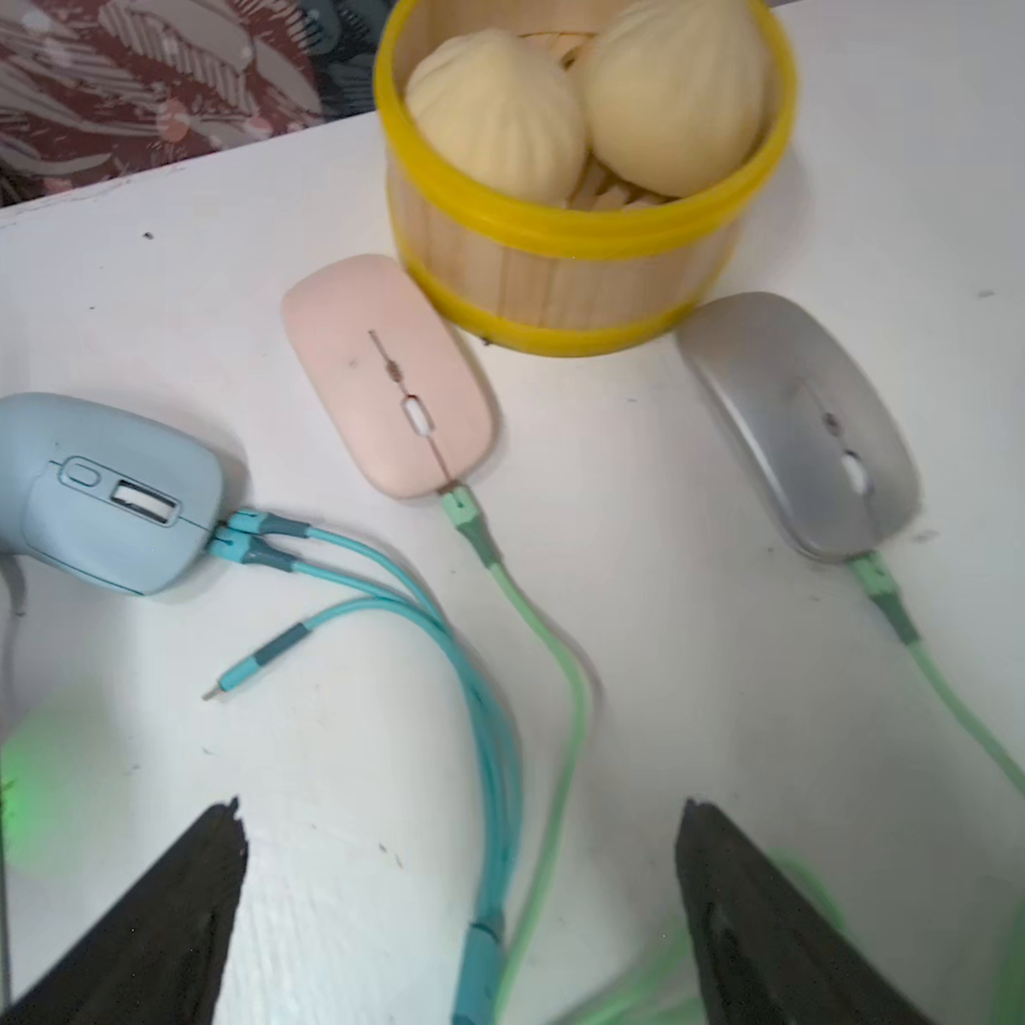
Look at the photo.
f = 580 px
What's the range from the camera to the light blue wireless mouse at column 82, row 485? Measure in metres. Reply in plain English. From where the picture was taken, the light blue wireless mouse at column 82, row 485 is about 0.204m away.
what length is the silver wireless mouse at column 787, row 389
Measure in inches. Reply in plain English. Based on the photo, the length of the silver wireless mouse at column 787, row 389 is estimated at 4.3in.
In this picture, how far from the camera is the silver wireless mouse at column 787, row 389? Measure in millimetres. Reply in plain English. The silver wireless mouse at column 787, row 389 appears at a camera distance of 223mm.
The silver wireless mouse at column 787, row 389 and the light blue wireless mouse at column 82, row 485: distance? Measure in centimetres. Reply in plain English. The actual distance between the silver wireless mouse at column 787, row 389 and the light blue wireless mouse at column 82, row 485 is close to 26.4cm.
